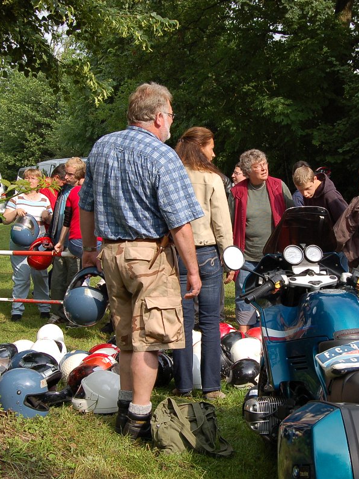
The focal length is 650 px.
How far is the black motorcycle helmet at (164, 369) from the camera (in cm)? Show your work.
Edge pixels: (166, 351), (162, 387)
Actual span ≈ 29.2 cm
Apparent span = √((166 - 162)² + (387 - 351)²) = 36 px
Depth = focal length × actual span / apparent span = 650 × 29.2 / 36 = 527.2 cm
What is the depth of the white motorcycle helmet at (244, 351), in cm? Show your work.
Edge pixels: (230, 350), (262, 350)
Actual span ≈ 27.5 cm
Apparent span = 262 - 230 = 32 px
Depth = focal length × actual span / apparent span = 650 × 27.5 / 32 = 558.6 cm
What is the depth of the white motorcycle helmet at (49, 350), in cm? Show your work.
Edge pixels: (35, 342), (62, 356)
Actual span ≈ 26.8 cm
Apparent span = √((62 - 35)² + (356 - 342)²) = 30 px
Depth = focal length × actual span / apparent span = 650 × 26.8 / 30 = 580.7 cm
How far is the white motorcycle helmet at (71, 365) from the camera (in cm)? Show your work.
Edge pixels: (88, 352), (64, 381)
Actual span ≈ 30.5 cm
Apparent span = √((88 - 64)² + (381 - 352)²) = 38 px
Depth = focal length × actual span / apparent span = 650 × 30.5 / 38 = 521.7 cm
